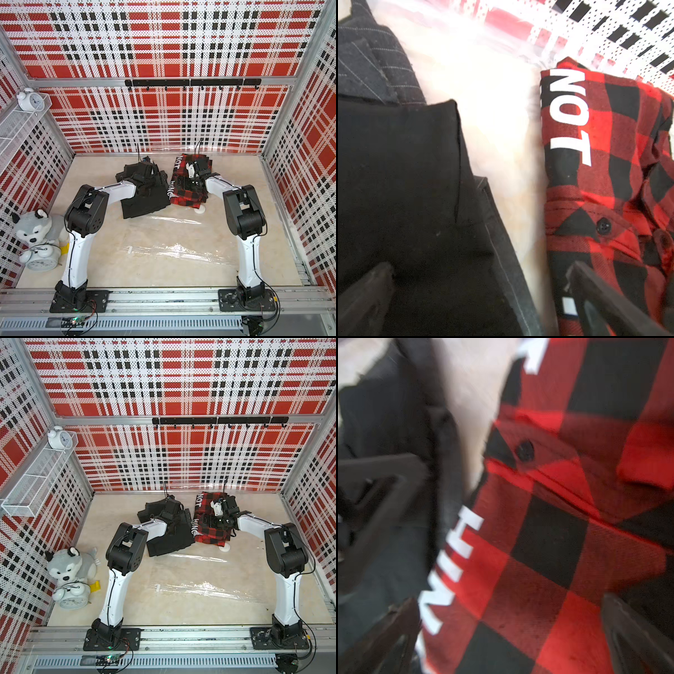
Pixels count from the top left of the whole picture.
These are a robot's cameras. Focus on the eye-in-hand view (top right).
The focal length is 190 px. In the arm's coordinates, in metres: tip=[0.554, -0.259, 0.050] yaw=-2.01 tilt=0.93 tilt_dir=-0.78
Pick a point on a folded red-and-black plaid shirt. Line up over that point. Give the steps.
Folded red-and-black plaid shirt: pixel (615, 163)
Where the gripper would land: (458, 267)
Offset right in the picture ≈ 0.134 m
Offset up in the picture ≈ 0.077 m
Picture right, in the arm's axes = (cos(yaw), sin(yaw)) = (cos(-2.01), sin(-2.01)) = (-0.425, -0.905)
Picture up, in the arm's axes = (-sin(yaw), cos(yaw)) = (0.905, -0.425)
Move = offset right × picture right + offset up × picture up = 0.134 × (-0.425, -0.905) + 0.077 × (0.905, -0.425) = (0.013, -0.154) m
New position = tip + move = (0.554, -0.259) + (0.013, -0.154) = (0.567, -0.413) m
Length of the move = √(0.013² + (-0.154)²) = 0.155 m
Already lined up (within 0.02 m)? 0.155 ≥ 0.02, so no
